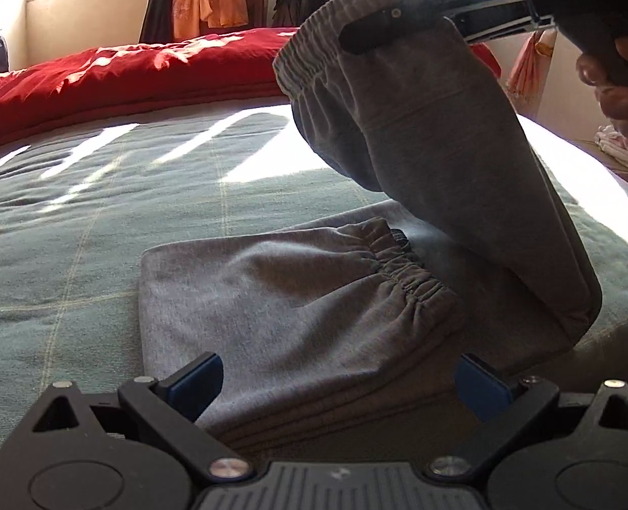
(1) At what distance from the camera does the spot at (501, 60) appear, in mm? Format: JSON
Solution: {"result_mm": 2071}
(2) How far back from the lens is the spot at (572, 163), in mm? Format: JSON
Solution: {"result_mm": 665}
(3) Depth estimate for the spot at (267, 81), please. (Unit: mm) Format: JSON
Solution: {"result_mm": 839}
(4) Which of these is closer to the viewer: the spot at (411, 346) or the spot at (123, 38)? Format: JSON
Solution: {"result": "spot at (411, 346)"}
